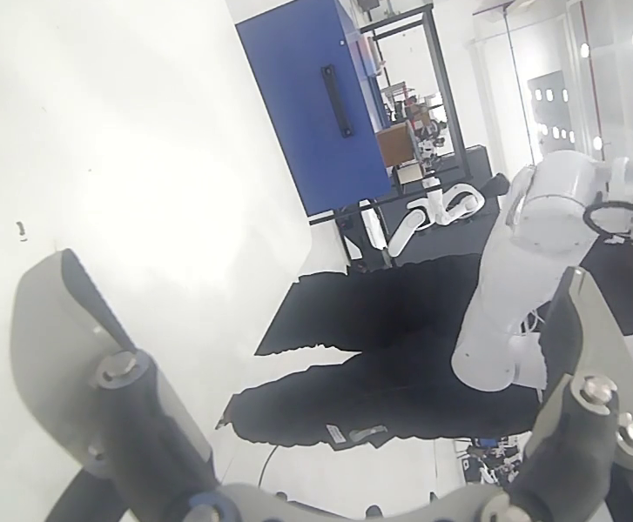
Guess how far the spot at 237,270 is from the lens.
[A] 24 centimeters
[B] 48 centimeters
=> B
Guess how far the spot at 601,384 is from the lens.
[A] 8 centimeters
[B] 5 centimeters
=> A
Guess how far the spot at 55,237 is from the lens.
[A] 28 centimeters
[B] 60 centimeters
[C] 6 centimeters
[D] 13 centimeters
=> A
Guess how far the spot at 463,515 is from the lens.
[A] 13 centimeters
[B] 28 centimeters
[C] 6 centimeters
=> C
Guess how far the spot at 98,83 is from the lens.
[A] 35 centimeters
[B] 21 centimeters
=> A
